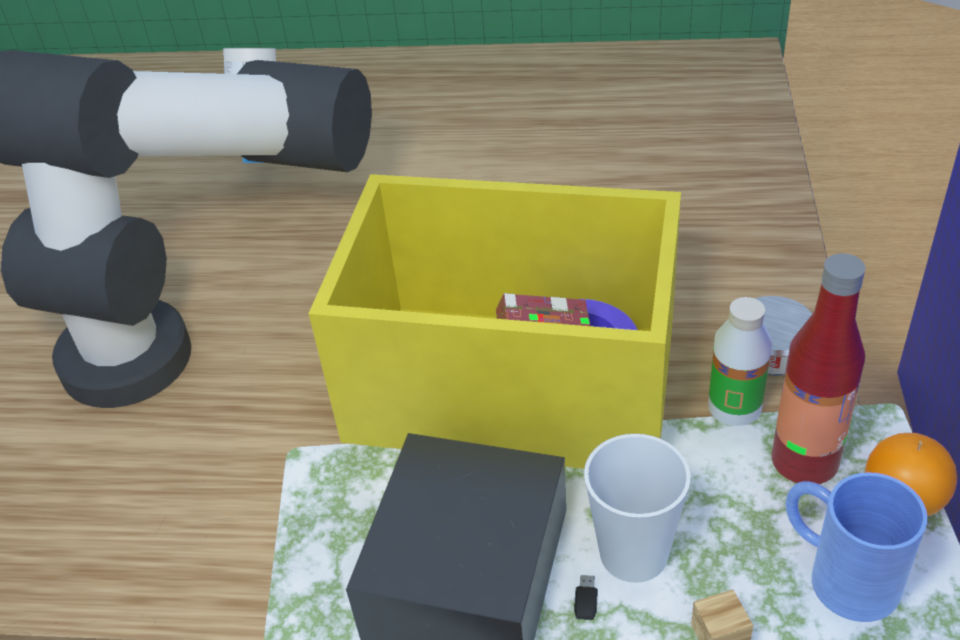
Input: Which one's further back, the mug at pixel (855, 563) or the bottle at pixel (740, 364)?
Output: The bottle
Input: What is the distance between the USB stick at pixel (586, 598) and the box at pixel (460, 544), measured point to point, in cm?
Output: 11.9 cm
Input: Estimate the camera's range to the box at pixel (460, 544). Measure in cm.
Output: 86.0 cm
Input: What distance is the USB stick at pixel (586, 598) from the camera at, in cm?
Output: 89.4 cm
Input: How far off is the spot at pixel (650, 495) from whoever took this picture, in cm?
Output: 91.8 cm
Input: what is distance of the spot at pixel (383, 549) to the camera
Measure in cm.
Output: 86.2 cm
Input: Let me know the depth of the spot at pixel (662, 318). Measure in cm.
Output: 89.2 cm
Input: Which lies at the greater depth: the spot at pixel (298, 174) or the spot at pixel (50, 252)?
Output: The spot at pixel (298, 174)
